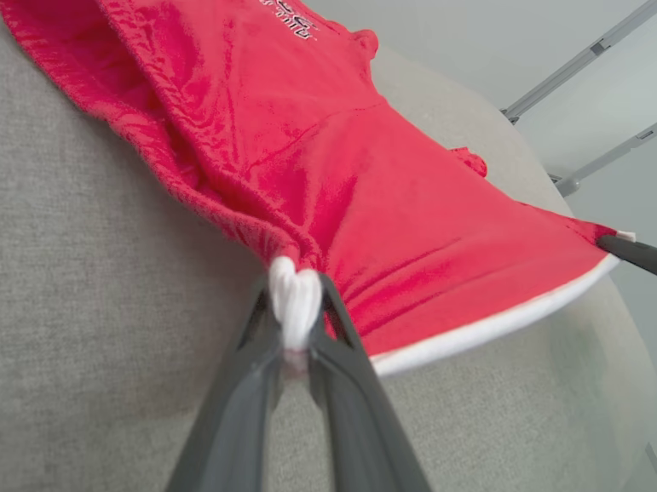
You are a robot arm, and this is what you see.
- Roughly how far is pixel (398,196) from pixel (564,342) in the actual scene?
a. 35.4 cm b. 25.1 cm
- b. 25.1 cm
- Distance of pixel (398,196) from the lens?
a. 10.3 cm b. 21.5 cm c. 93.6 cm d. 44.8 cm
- b. 21.5 cm
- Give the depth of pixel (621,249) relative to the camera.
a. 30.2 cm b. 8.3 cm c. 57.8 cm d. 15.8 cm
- a. 30.2 cm
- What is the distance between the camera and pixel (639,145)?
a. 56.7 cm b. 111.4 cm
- b. 111.4 cm
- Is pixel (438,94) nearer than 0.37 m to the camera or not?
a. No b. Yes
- a. No
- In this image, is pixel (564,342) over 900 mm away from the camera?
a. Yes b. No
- b. No
